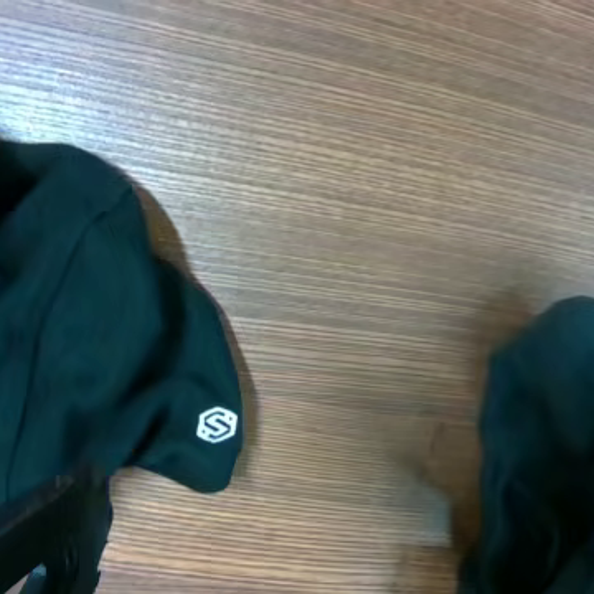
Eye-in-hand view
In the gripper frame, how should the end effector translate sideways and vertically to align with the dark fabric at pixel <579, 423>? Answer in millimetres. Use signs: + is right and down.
(118, 122)
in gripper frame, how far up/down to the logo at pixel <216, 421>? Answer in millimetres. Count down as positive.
92
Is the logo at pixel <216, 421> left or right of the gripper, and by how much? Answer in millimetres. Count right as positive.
-72
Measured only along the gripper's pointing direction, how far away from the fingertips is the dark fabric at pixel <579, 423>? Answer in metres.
0.168
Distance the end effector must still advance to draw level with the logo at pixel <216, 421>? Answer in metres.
0.132
